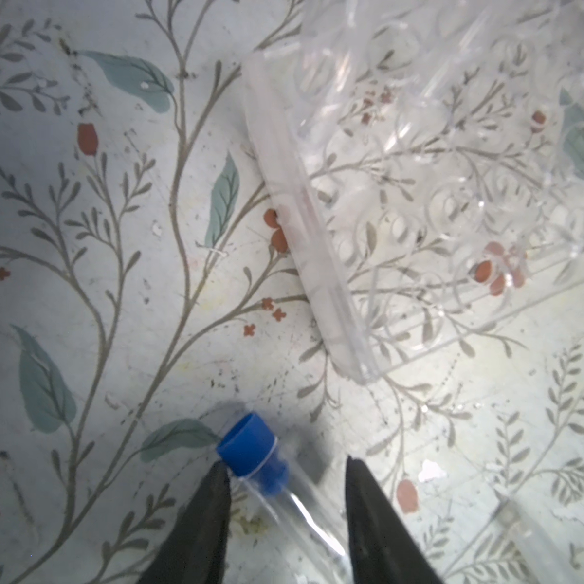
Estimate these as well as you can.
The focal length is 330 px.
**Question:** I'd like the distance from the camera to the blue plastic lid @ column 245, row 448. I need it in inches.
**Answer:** Maybe 3.8 inches.

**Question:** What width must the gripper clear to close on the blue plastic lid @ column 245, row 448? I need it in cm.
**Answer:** I'd say 1.5 centimeters.

